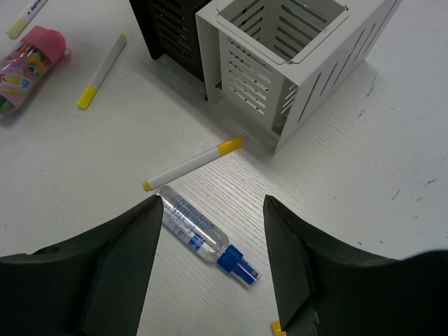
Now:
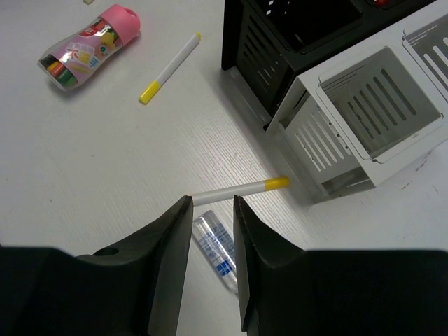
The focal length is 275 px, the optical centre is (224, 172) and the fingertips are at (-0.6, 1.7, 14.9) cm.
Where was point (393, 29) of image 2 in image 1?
out of view
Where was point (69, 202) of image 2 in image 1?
[24, 222]
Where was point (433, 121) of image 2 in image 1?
[339, 15]
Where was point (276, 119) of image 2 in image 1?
[209, 82]
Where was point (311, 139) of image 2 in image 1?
[243, 83]
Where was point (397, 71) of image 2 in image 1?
out of view
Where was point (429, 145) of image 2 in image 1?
[342, 35]
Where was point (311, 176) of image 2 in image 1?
[261, 127]
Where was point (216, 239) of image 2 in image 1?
[181, 215]
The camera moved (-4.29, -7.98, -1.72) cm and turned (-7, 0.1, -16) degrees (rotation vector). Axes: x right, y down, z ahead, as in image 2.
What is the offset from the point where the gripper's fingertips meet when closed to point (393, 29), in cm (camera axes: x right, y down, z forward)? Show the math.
Same point in image 1: out of view, so can't triangulate
Estimated depth ≈ 23.7 cm
Right of the camera ≈ 14.8 cm
Down from the camera ≈ -12.5 cm
From the fingertips = (right, down, depth) - fingertips = (14.8, -12.5, 23.7) - (-0.6, 1.7, 14.9) = (15.4, -14.2, 8.8) cm
Between the fingers? no
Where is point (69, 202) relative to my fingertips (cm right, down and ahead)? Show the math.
Same point in image 1: (24, 222)
Lens distortion: small
With the camera's turn undone = (24, 222) rotated by (7, -0.1, 16) degrees = (22, 132)
Shift in y = 132 - 202 = -70 px
Pixels from centre = 132 - 172 = -40 px
Depth = (focal length × move down - pixels from centre × move ahead) / shift = (275 × (-7.98) - (-40) × (-1.72)) / (-70) = (-2194.5 - 68.8) / (-70) = -2263.3 / (-70) = 32.3 cm
Right of the camera ≈ -18.4 cm
Down from the camera ≈ 3.6 cm
From the fingertips = (right, down, depth) - fingertips = (-18.4, 3.6, 32.3) - (-0.6, 1.7, 14.9) = (-17.8, 1.9, 17.4) cm
Between the fingers? no
